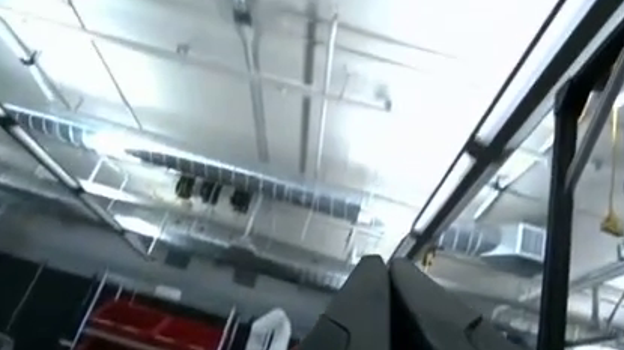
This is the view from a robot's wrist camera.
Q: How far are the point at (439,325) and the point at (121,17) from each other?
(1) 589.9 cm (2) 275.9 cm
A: 2
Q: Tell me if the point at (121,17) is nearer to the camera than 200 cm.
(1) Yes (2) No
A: 2
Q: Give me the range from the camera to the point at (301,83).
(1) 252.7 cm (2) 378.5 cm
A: 1
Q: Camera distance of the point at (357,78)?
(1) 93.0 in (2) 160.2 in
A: 1
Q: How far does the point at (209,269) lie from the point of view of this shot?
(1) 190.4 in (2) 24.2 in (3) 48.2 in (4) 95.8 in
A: 1
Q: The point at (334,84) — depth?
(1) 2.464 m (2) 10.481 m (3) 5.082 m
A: 1
